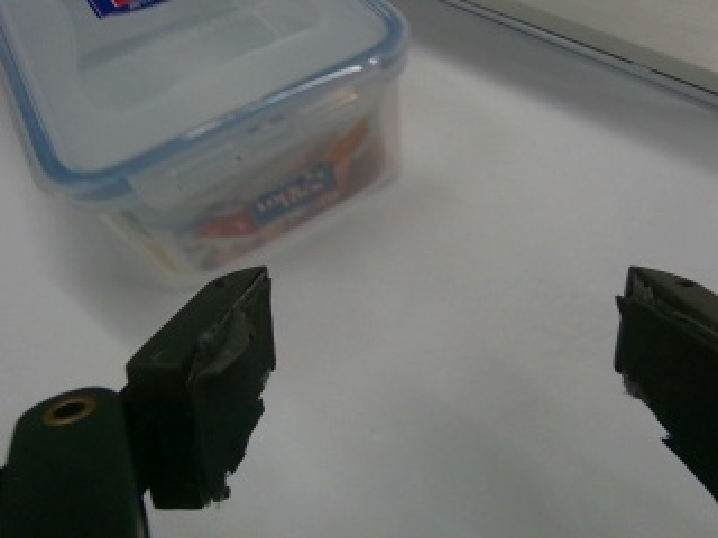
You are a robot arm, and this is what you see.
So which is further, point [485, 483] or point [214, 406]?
I think point [485, 483].
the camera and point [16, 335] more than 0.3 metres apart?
No.
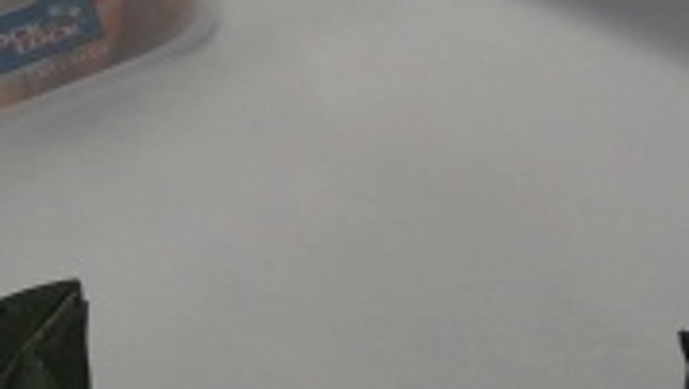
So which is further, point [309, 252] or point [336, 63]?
I think point [336, 63].
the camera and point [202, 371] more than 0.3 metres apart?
No.
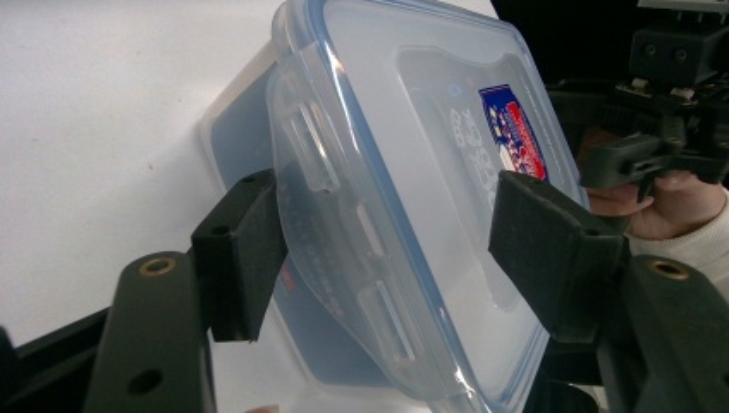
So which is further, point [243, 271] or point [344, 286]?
I think point [344, 286].
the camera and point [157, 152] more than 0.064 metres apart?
Yes.
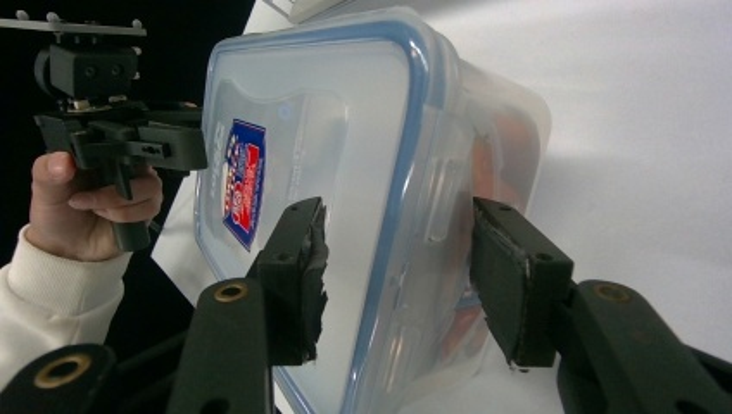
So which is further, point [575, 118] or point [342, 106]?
I think point [575, 118].
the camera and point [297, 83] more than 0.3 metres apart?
No.
